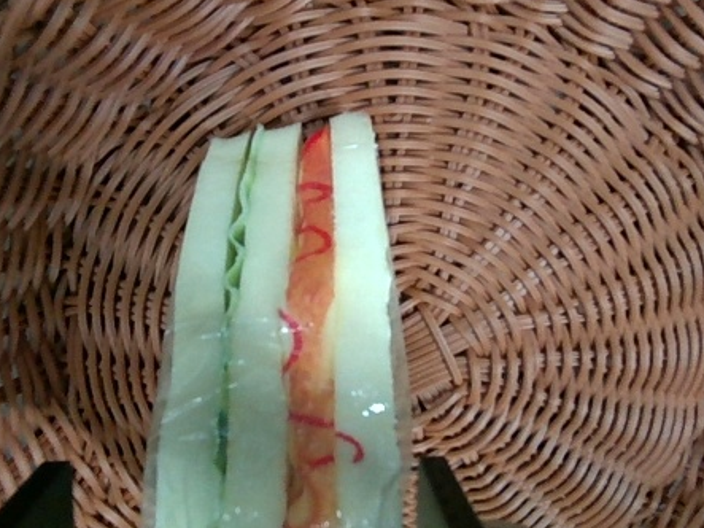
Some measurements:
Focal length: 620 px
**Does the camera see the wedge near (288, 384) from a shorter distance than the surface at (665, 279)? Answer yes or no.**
yes

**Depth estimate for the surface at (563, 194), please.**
18.8 centimeters

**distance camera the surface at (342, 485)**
11.9 centimeters

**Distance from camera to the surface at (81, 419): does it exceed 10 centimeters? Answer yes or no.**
yes

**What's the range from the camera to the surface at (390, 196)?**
18.4 centimeters

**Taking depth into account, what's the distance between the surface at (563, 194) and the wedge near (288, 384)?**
10.8 centimeters

